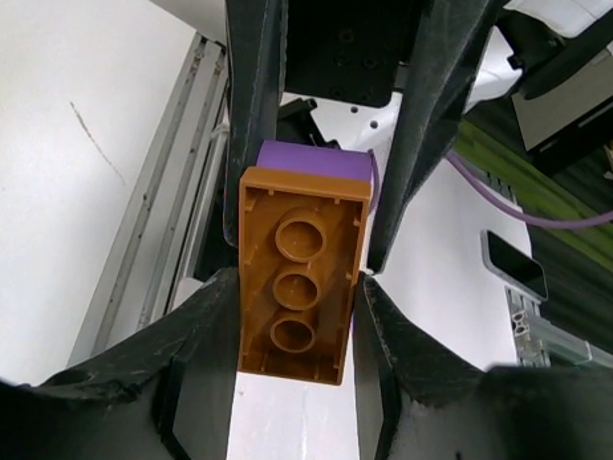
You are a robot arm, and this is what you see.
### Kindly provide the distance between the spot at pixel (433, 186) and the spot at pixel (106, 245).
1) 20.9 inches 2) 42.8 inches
1) 20.9 inches

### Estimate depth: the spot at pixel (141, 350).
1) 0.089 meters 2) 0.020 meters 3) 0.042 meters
1) 0.089 meters

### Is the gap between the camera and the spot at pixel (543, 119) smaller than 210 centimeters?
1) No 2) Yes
1) No

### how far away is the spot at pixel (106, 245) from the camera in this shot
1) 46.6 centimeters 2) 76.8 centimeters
1) 46.6 centimeters

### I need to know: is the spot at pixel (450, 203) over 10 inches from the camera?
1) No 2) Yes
2) Yes

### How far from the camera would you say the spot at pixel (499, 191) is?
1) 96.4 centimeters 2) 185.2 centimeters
1) 96.4 centimeters

